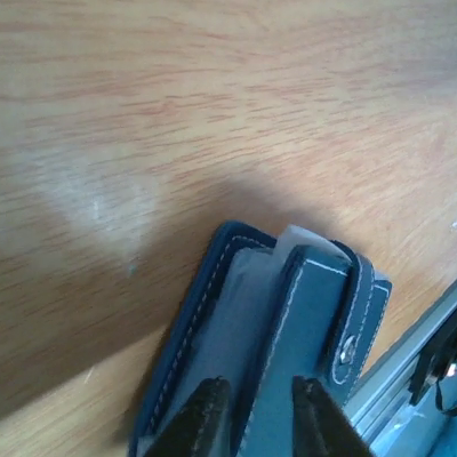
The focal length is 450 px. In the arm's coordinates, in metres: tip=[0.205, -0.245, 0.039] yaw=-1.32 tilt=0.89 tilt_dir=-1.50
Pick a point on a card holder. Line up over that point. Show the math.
Card holder: at (309, 320)
Spot straight below the gripper: (240, 387)
Gap right in the image ≈ 0.021 m
Gap up in the image ≈ 0.006 m
Image right, in the arm's axes = (cos(yaw), sin(yaw)) = (cos(-1.32), sin(-1.32)) = (0.248, -0.969)
Image up, in the arm's axes = (-sin(yaw), cos(yaw)) = (0.969, 0.248)
Move = gap right · image right + gap up · image up = 0.021 · (0.248, -0.969) + 0.006 · (0.969, 0.248) = (0.011, -0.019) m
Target = tip + move = (0.205, -0.245) + (0.011, -0.019) = (0.216, -0.264) m
Distance to move = √(0.011² + (-0.019)²) = 0.022 m
Lined up already (within 0.02 m)? 0.022 ≥ 0.02, so no
